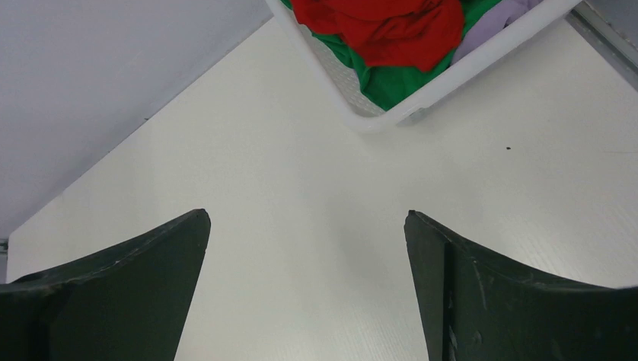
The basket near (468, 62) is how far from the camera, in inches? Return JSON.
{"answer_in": 9.8}
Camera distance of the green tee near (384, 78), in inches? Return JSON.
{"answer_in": 12.9}
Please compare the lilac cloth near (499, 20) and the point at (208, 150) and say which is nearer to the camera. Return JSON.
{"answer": "lilac cloth near (499, 20)"}
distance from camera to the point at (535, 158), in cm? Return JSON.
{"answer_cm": 30.5}
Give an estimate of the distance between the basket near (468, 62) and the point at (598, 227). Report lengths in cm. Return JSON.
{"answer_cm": 17.8}
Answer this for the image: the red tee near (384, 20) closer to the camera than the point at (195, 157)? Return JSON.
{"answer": true}
